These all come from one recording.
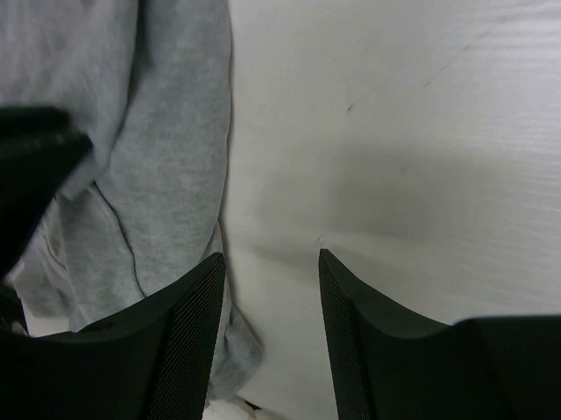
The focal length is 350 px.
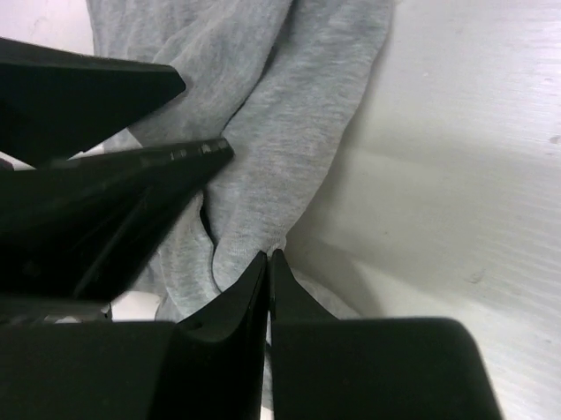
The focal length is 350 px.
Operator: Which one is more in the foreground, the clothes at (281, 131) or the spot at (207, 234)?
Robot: The clothes at (281, 131), by the look of it.
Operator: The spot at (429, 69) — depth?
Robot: Close to 138 mm.
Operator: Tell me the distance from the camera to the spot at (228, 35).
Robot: Approximately 157 mm.
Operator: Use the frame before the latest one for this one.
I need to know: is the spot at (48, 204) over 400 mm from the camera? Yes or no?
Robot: no
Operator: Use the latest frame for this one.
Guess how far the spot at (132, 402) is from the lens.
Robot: Maybe 29 mm.
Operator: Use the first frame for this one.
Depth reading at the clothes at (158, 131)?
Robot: 174 mm or so.
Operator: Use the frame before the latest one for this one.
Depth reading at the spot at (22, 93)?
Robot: Roughly 260 mm from the viewpoint.
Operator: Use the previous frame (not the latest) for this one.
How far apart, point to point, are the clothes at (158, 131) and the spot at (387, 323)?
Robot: About 146 mm, straight-line.
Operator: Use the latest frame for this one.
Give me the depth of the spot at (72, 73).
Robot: 127 mm or so.
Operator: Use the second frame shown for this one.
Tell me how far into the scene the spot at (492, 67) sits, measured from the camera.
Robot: 125 mm.
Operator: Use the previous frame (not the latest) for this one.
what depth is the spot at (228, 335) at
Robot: 190 mm or so.
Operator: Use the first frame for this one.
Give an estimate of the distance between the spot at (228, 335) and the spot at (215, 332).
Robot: Best guess: 68 mm.
